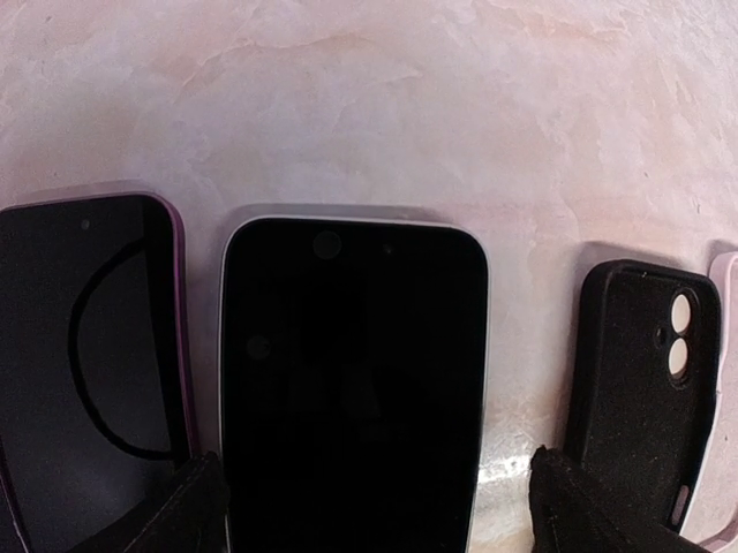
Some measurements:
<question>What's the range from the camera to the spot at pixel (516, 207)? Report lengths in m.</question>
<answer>0.121 m</answer>
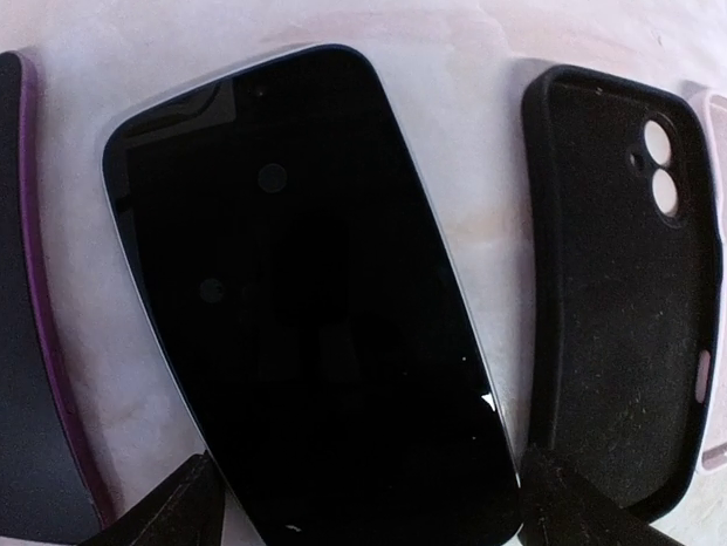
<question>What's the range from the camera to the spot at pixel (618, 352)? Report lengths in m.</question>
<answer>0.108 m</answer>
